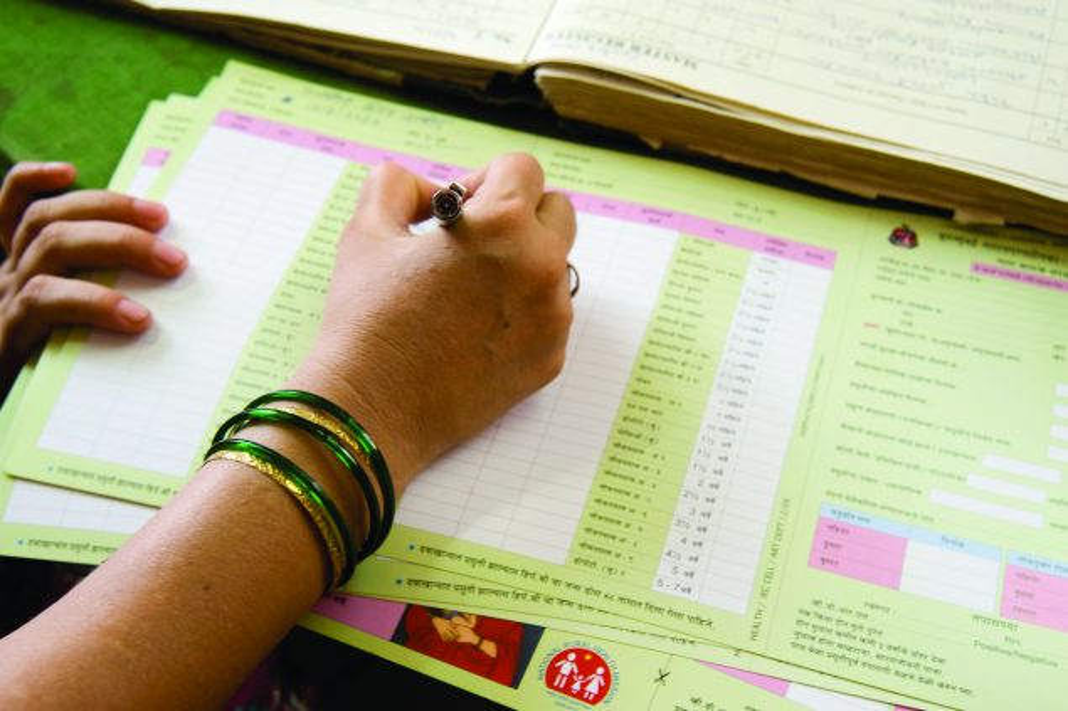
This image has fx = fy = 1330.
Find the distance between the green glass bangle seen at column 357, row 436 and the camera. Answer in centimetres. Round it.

47

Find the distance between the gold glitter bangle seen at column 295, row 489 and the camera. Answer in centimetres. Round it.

46

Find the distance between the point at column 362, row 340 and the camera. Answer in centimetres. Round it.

50

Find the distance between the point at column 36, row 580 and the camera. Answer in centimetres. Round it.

56

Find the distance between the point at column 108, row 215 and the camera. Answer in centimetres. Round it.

57

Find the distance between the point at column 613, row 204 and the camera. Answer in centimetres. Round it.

58

